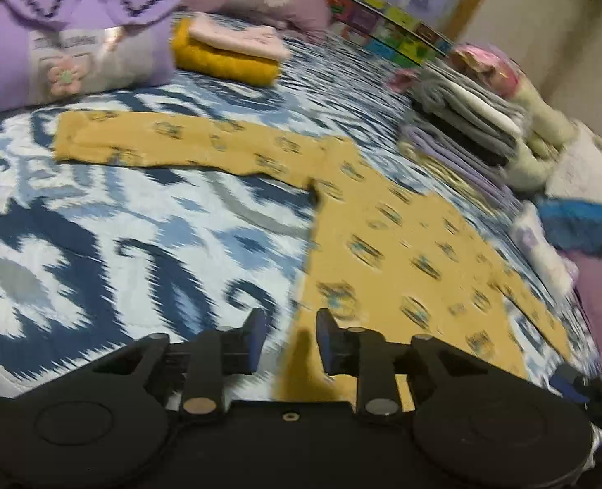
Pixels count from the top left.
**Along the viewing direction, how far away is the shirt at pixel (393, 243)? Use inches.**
Roughly 11.3 inches.

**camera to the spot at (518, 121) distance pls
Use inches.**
17.6 inches.

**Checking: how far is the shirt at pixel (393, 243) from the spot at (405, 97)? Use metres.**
Somewhere around 1.093 metres.

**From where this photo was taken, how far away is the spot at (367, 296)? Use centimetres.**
22.5 centimetres.

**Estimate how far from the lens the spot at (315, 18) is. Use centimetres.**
It's roughly 100.0 centimetres from the lens.

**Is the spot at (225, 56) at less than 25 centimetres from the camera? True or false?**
false

